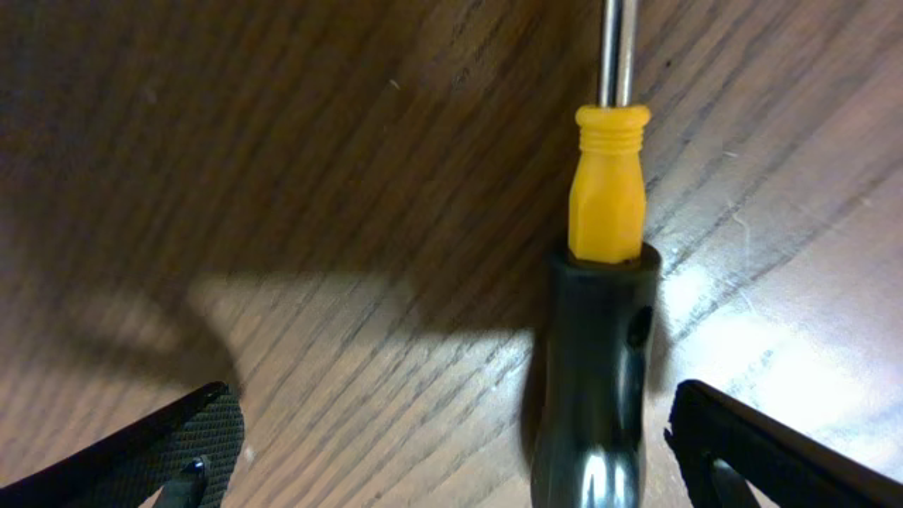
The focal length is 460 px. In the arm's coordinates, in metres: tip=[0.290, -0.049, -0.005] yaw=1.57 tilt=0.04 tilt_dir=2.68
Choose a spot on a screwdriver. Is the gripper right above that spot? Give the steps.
Screwdriver: pixel (587, 466)
Going straight down, the gripper lands at: (446, 394)
Gap right in the image ≈ 0.027 m
Gap up in the image ≈ -0.001 m
Image right, in the arm's axes = (cos(yaw), sin(yaw)) = (cos(1.57), sin(1.57)) = (0.001, 1.000)
Image up, in the arm's axes = (-sin(yaw), cos(yaw)) = (-1.000, 0.001)
Move = gap right × image right + gap up × image up = 0.027 × (0.001, 1.000) + (-0.001) × (-1.000, 0.001) = (0.001, 0.027) m
Target = tip + move = (0.290, -0.049) + (0.001, 0.027) = (0.291, -0.022) m
Distance to move = √(0.001² + 0.027²) = 0.027 m
Lined up (within 0.02 m)? 0.027 ≥ 0.02, so no
